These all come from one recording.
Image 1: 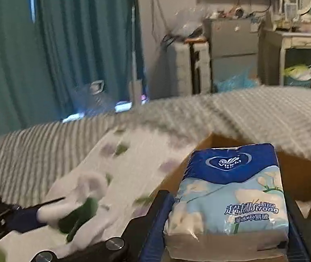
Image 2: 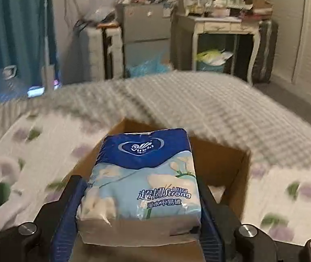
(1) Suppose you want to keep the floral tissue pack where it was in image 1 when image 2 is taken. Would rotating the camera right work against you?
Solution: yes
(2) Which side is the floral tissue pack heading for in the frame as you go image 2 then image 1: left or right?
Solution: right
